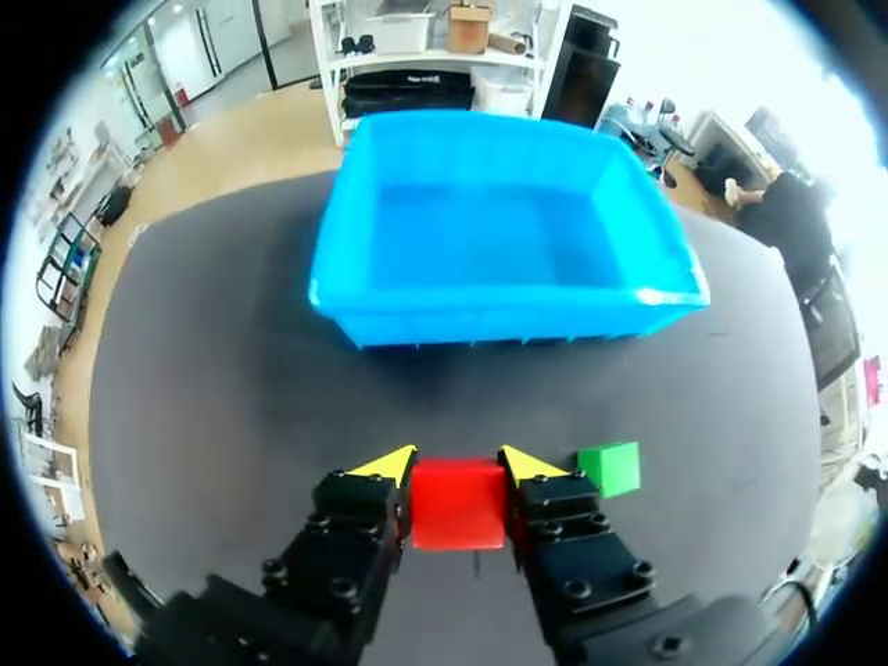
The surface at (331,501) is 9.6 cm above the tabletop.
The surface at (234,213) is 0.0 cm above the tabletop.
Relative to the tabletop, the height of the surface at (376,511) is 9.7 cm.
